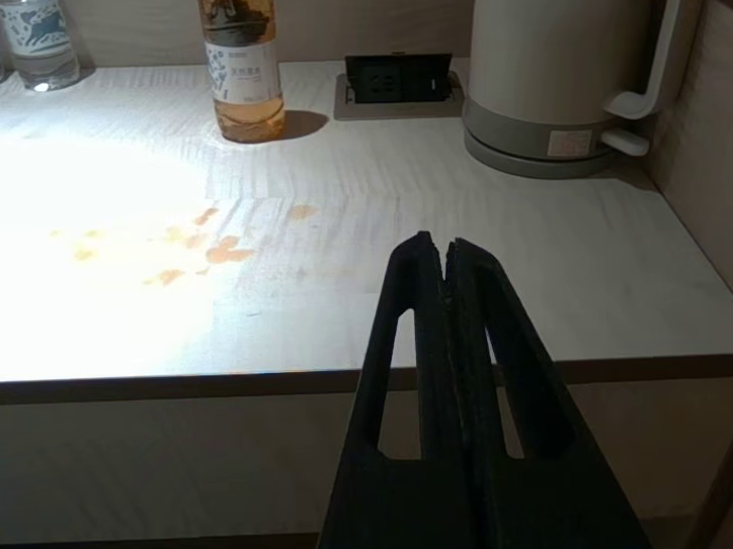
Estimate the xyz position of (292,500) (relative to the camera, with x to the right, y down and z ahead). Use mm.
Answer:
(-51, 154, 445)

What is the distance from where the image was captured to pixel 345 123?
0.640m

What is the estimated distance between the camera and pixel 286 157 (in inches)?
23.22

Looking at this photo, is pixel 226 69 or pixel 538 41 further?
pixel 226 69

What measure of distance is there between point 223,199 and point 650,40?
0.358 metres

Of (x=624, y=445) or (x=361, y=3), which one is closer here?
(x=624, y=445)

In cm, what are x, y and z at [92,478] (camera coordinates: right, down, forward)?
(-17.8, 13.3, 42.8)

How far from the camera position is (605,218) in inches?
19.17

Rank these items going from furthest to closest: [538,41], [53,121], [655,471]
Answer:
[53,121], [538,41], [655,471]

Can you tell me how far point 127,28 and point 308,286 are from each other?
497mm

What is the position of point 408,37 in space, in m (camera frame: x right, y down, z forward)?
(0.049, -0.277, 0.768)

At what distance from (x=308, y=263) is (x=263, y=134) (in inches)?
8.02

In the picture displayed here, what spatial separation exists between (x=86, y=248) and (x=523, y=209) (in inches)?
12.90

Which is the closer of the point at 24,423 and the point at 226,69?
the point at 24,423

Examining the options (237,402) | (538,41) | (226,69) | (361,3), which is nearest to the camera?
(237,402)

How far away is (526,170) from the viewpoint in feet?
1.764

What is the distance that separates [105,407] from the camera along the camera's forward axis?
39.1cm

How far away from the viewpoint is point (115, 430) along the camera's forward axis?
0.401 metres

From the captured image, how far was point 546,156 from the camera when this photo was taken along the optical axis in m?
0.525

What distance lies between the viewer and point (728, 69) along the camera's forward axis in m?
0.406

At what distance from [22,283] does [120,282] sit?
67mm

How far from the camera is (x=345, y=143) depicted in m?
0.607

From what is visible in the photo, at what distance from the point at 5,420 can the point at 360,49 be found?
0.560 metres
